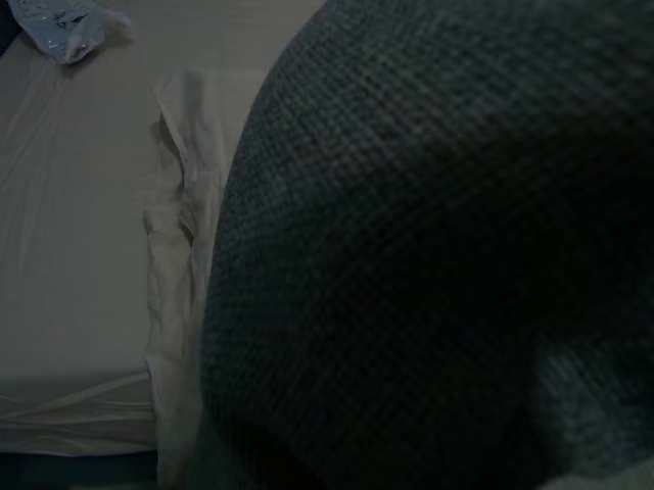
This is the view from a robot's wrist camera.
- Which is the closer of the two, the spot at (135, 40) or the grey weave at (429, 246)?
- The closer one is the grey weave at (429, 246).
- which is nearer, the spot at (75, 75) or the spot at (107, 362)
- Closer: the spot at (107, 362)
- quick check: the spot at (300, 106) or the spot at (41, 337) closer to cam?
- It looks like the spot at (300, 106) is nearer.
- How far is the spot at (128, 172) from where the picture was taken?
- Its depth is about 48.4 centimetres.
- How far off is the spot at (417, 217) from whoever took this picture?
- 6.1 centimetres, roughly.
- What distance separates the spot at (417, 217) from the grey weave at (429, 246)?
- It's about 0.5 centimetres.
